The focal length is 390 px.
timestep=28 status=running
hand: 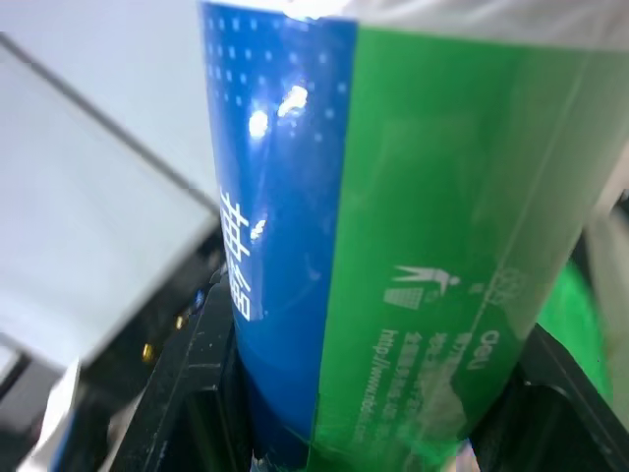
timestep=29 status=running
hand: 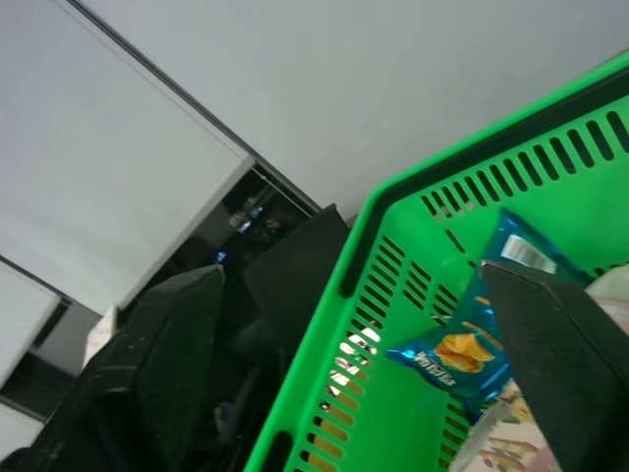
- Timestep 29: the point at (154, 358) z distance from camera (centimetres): 6.6
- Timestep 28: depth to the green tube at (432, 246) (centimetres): 5.2
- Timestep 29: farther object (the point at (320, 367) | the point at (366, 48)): point at (366, 48)
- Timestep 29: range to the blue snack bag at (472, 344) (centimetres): 29.2
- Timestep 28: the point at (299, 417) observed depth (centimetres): 6.0
